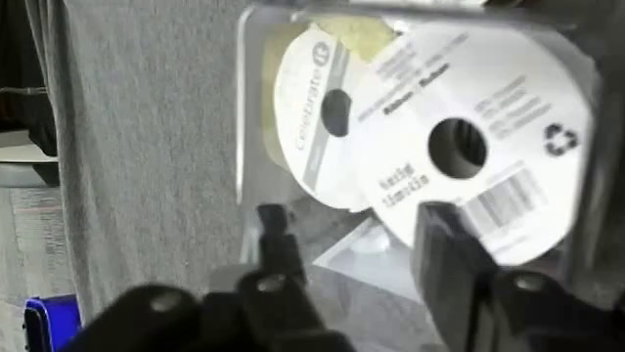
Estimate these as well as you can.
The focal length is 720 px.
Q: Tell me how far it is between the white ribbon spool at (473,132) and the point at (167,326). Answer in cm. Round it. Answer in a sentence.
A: The white ribbon spool at (473,132) and the point at (167,326) are 16 cm apart.
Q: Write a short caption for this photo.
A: Ribbon spools in a clear container
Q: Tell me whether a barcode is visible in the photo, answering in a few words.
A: Yes, there is a barcode.
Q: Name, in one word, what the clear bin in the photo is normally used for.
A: Storage
